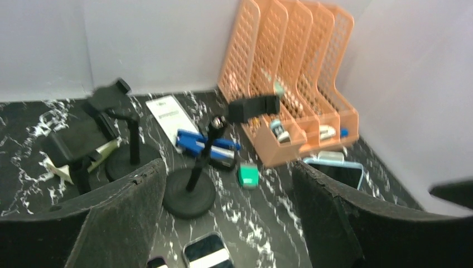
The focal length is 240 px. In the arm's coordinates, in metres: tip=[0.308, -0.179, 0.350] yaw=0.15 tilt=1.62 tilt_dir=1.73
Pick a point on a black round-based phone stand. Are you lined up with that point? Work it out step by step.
Black round-based phone stand: at (83, 173)
Going straight down, the gripper lands: below the picture
Gap right in the picture ≈ -0.148 m
Gap up in the picture ≈ 0.096 m
Picture right, in the arm's axes = (cos(yaw), sin(yaw)) = (cos(0.15), sin(0.15)) = (0.989, 0.149)
Picture up, in the arm's axes = (-sin(yaw), cos(yaw)) = (-0.149, 0.989)
Move = gap right × picture right + gap up × picture up = -0.148 × (0.989, 0.149) + 0.096 × (-0.149, 0.989) = (-0.161, 0.073) m
New position = tip + move = (0.308, -0.179) + (-0.161, 0.073) = (0.147, -0.106) m
Distance to move = √((-0.161)² + 0.073²) = 0.177 m
Lined up (within 0.02 m)? 0.177 ≥ 0.02, so no
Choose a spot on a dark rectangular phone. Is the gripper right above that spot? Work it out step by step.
Dark rectangular phone: at (70, 142)
Going straight down, the gripper lands: below the picture
Gap right in the picture ≈ -0.143 m
Gap up in the picture ≈ 0.078 m
Picture right, in the arm's axes = (cos(yaw), sin(yaw)) = (cos(0.15), sin(0.15)) = (0.989, 0.149)
Picture up, in the arm's axes = (-sin(yaw), cos(yaw)) = (-0.149, 0.989)
Move = gap right × picture right + gap up × picture up = -0.143 × (0.989, 0.149) + 0.078 × (-0.149, 0.989) = (-0.153, 0.056) m
New position = tip + move = (0.308, -0.179) + (-0.153, 0.056) = (0.155, -0.123) m
Distance to move = √((-0.153)² + 0.056²) = 0.163 m
Lined up (within 0.02 m)? 0.163 ≥ 0.02, so no
